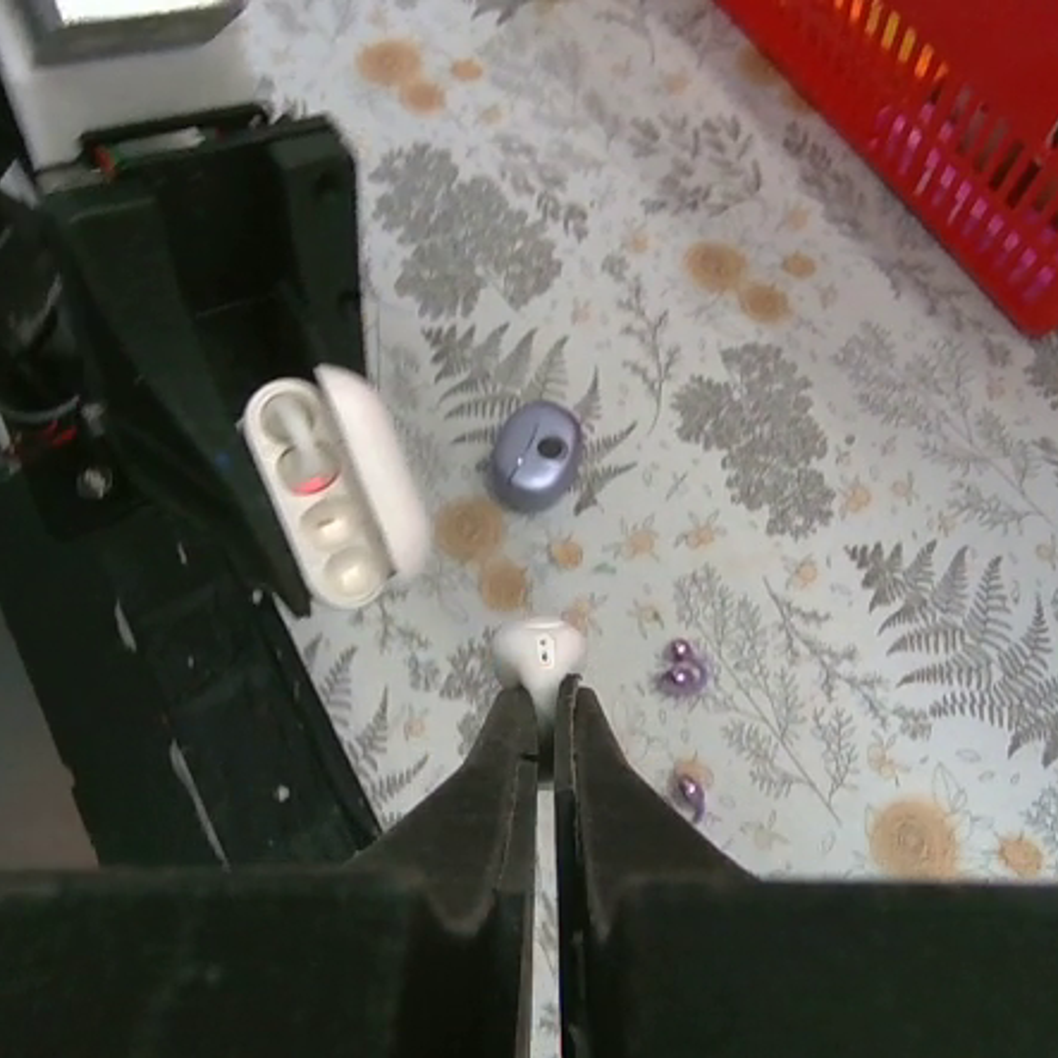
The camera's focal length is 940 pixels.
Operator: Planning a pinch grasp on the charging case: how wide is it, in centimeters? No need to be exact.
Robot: about 4 cm
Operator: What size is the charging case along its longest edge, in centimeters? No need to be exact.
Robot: about 6 cm
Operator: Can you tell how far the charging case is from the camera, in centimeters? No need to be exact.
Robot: about 26 cm
